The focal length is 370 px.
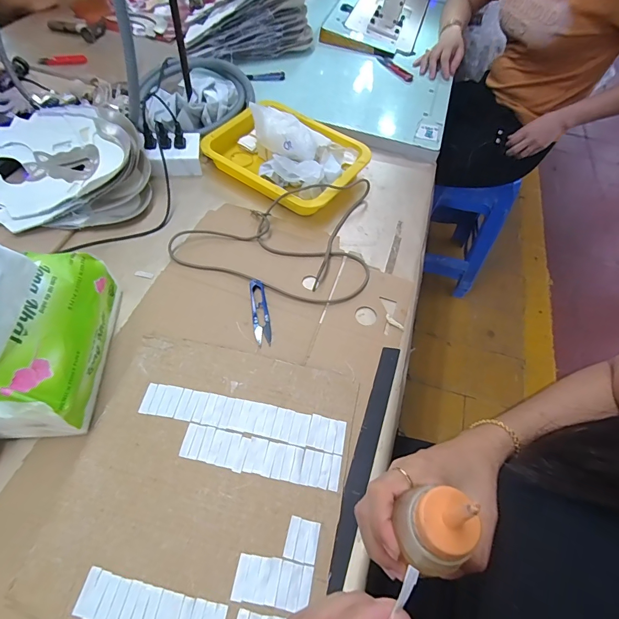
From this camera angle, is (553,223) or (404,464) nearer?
(404,464)

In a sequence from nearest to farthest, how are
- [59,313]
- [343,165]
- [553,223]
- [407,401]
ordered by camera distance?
1. [59,313]
2. [343,165]
3. [407,401]
4. [553,223]

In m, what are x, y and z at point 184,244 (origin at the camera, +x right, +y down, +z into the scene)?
(-0.190, -0.098, 0.561)

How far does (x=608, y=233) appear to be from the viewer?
1.679 m

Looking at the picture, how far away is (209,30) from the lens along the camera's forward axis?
76.6 cm

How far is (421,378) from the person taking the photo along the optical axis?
1248 millimetres

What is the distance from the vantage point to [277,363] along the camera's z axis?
464 millimetres

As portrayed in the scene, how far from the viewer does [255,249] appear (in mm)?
565

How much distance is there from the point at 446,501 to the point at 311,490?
0.209 m

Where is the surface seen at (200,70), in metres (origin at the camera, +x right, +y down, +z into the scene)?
(-0.223, -0.490, 0.759)

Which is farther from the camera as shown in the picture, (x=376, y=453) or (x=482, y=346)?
(x=482, y=346)

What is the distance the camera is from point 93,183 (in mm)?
546

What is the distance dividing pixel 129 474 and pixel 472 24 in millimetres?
1540

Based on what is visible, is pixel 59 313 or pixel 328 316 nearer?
pixel 59 313

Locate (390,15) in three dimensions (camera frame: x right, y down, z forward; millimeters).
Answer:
(201, -723, 909)

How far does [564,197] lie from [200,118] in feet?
6.100

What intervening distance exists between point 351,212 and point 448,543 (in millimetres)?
517

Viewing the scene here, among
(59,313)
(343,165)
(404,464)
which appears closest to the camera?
(404,464)

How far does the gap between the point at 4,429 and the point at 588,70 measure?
1.204 meters

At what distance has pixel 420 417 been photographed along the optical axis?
3.919ft

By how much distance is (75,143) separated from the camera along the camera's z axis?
1.921 feet

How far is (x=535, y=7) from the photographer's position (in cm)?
78.5

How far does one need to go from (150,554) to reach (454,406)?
3.473 ft
